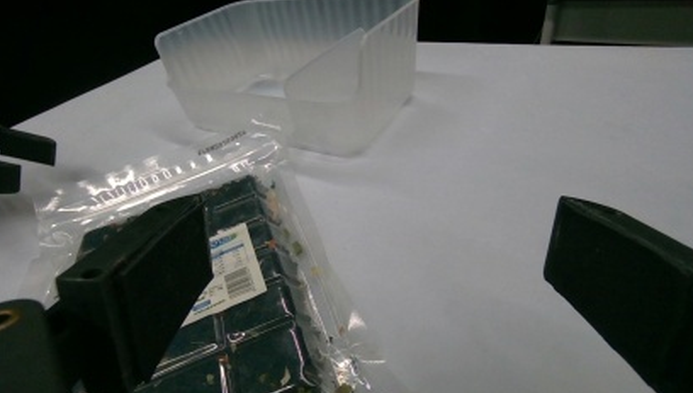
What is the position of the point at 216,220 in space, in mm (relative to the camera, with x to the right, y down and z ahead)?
(-84, 15, 238)

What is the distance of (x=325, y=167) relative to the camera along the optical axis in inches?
11.71

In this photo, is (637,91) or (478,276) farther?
(637,91)

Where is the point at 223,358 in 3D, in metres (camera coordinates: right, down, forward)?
(-0.055, 0.072, 0.164)

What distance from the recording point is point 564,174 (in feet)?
0.815

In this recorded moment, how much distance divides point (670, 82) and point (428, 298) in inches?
11.92

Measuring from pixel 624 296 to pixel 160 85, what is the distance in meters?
0.580

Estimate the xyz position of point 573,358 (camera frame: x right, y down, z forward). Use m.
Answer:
(0.098, 0.070, 0.160)

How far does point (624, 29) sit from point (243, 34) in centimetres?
150.1

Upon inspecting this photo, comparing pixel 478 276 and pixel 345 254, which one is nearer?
pixel 478 276

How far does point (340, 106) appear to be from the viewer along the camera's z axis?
26.9cm

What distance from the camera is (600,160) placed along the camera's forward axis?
0.828 feet

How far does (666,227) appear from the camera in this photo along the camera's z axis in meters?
0.203

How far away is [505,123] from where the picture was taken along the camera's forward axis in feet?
1.003

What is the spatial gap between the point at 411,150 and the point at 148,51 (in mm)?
1308

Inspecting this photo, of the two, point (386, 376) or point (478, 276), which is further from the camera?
point (478, 276)

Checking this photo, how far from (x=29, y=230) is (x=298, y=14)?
318 mm

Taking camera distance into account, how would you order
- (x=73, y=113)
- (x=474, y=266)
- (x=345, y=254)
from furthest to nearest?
(x=73, y=113), (x=345, y=254), (x=474, y=266)

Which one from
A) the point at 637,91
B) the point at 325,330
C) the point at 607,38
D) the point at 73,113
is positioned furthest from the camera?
the point at 607,38

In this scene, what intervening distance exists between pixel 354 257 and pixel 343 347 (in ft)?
0.191

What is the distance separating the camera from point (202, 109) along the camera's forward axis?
0.357 metres

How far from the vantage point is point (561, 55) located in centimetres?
39.1

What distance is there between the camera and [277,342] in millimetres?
165
